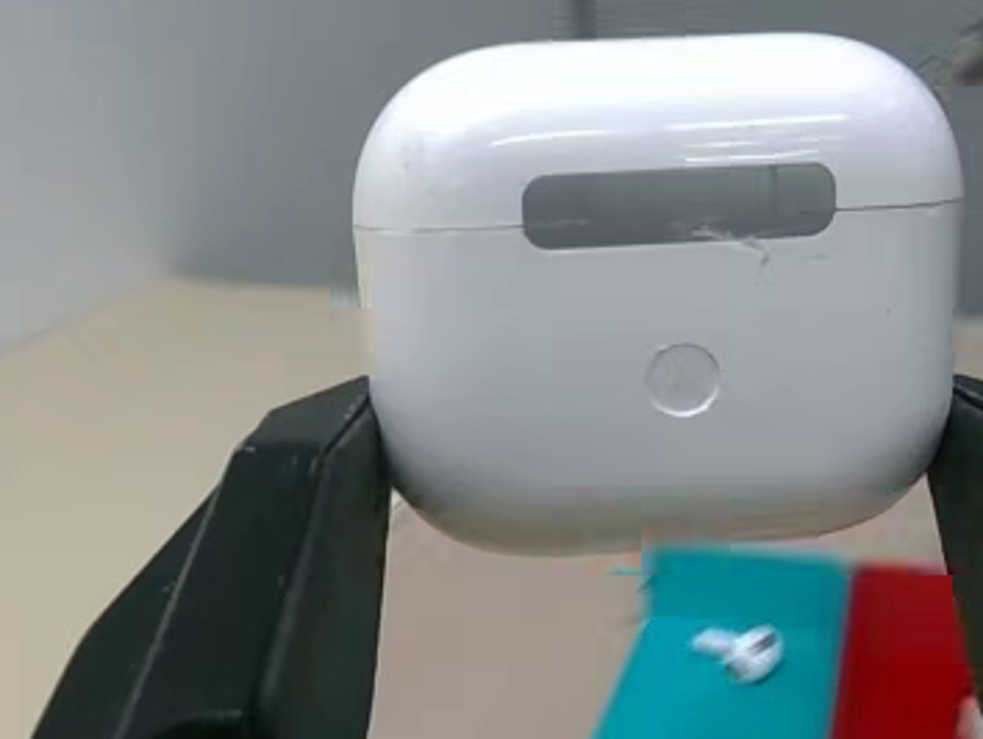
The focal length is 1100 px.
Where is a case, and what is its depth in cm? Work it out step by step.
Pixel: (662, 281)
Edges: (362, 307), (956, 280)
Size in pixels = √((956 − 362)² + (307 − 280)²) = 595 px
Physical size ≈ 4.9 cm
Depth = focal length × physical size / size in pixels = 1100 × 4.9 / 595 = 9.1 cm
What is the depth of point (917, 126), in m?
0.09
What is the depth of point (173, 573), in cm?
6.9
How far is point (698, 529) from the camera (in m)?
0.09
